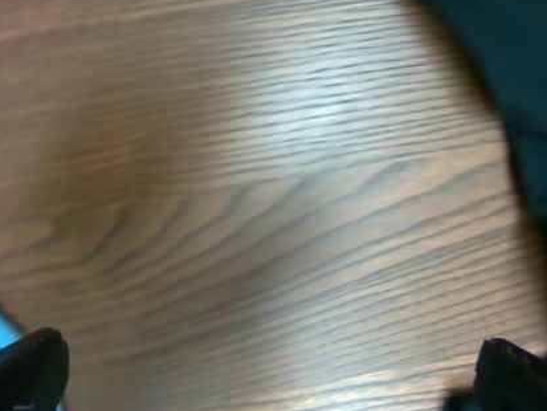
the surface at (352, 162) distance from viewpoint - 226 millimeters.
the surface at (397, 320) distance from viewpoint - 244 millimeters.
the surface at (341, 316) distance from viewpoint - 241 millimeters.
